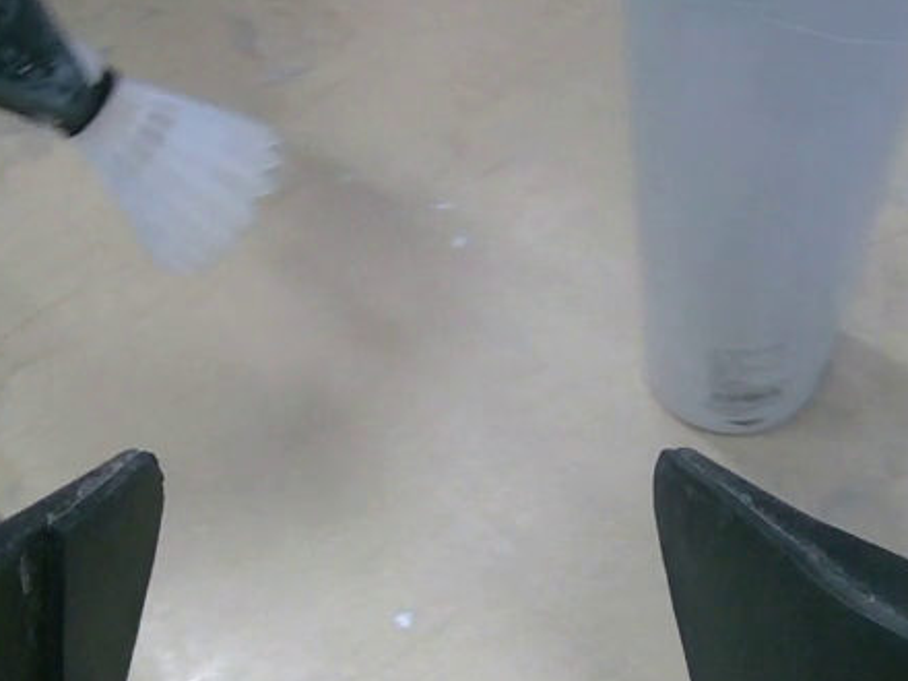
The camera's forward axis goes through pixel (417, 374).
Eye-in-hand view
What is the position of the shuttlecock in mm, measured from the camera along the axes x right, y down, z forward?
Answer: (-74, -68, 285)
